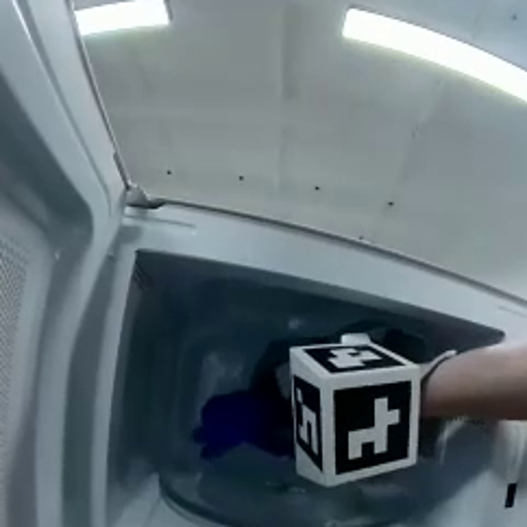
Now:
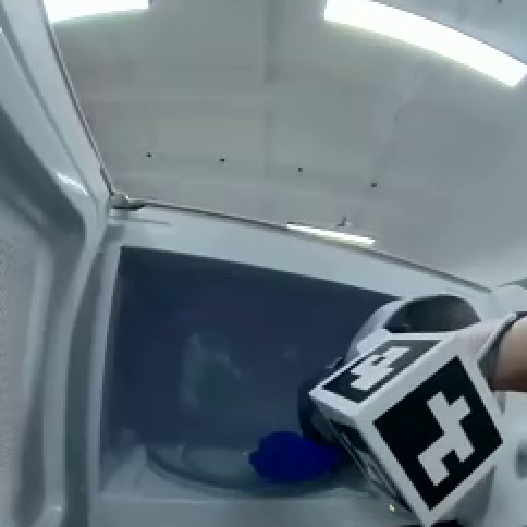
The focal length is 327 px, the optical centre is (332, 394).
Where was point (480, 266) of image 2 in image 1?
[506, 283]
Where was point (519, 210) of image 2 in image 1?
out of view
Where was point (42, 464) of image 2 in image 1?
[35, 507]
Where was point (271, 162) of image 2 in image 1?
[288, 180]
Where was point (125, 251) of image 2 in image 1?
[140, 256]
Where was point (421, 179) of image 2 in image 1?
[437, 197]
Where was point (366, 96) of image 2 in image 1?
[383, 115]
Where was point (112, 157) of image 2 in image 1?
[130, 164]
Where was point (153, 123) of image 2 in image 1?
[173, 140]
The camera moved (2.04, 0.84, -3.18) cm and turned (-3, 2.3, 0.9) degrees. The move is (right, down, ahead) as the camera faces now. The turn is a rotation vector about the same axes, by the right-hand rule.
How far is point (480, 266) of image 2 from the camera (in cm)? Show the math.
In image 1: (506, 283)
Lens distortion: too large to triangulate
Estimated depth ≈ 387.8 cm
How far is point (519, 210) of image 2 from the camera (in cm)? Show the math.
In image 1: out of view, so can't triangulate
Estimated depth ≈ 309.8 cm
